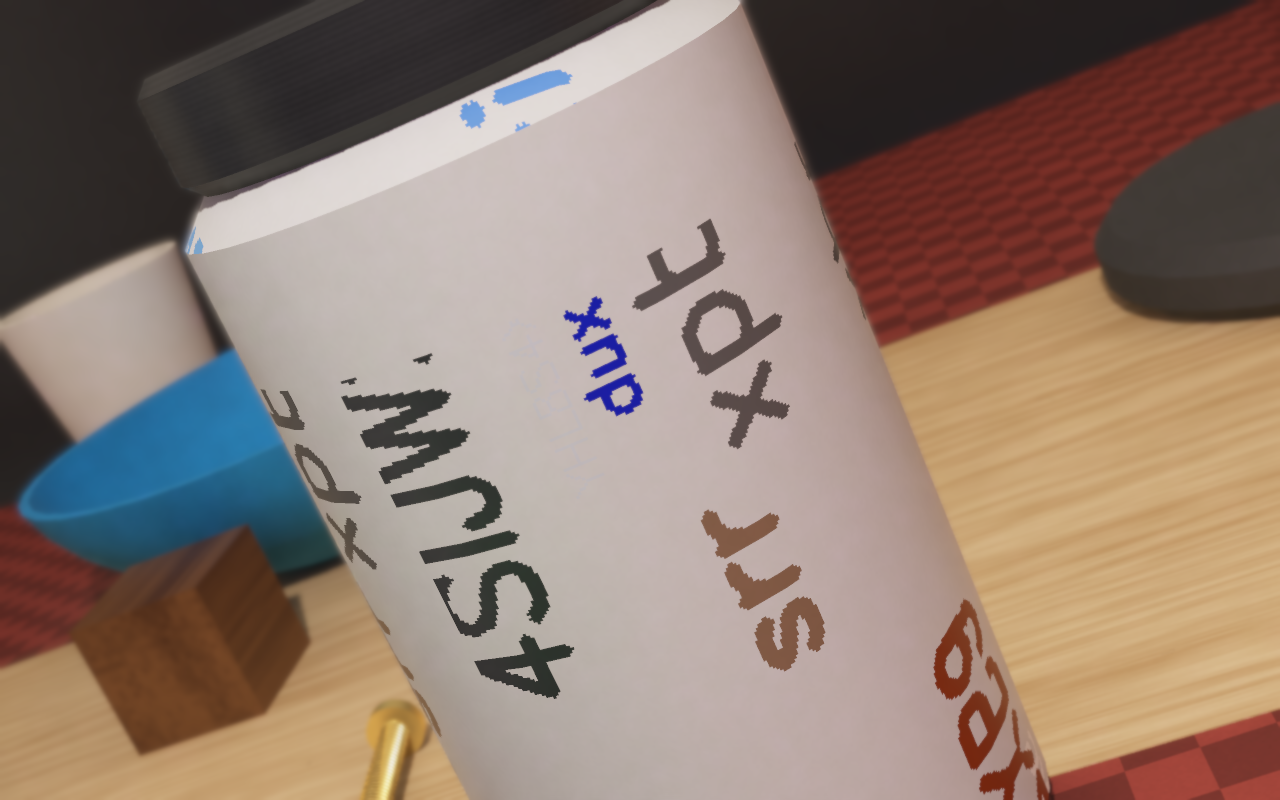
Q1. I want to know how far the bolt located at column 391, row 745 is from the camera. Answer in a sentence.
A1. The camera is 32.4 centimetres from the bolt located at column 391, row 745.

Q2. I'd like the distance from the camera to the block located at column 192, row 641. Answer in a sentence.
A2. The block located at column 192, row 641 sits about 38.4 centimetres away.

Q3. is point column 551, row 435 further away than 9.1 centimetres from cam
Write 1 for yes and 0 for no.
A3. 1

Q4. distance camera point column 755, row 701
Tell me briefly.
A4. Looks like 19.3 centimetres.

Q5. Is point column 933, row 613 in front of point column 445, row 184, as seen from the camera? Write 1 for yes and 0 for no.
A5. 0

Q6. Point column 491, row 570 is how far from the camera? Tell me briefly.
A6. Maybe 19.0 centimetres.

Q7. What's the camera's distance to point column 643, row 427? Tell me briefly.
A7. 18.4 centimetres, roughly.

Q8. Give me the depth of point column 801, row 358. Tell me briefly.
A8. Estimated at 19.3 centimetres.

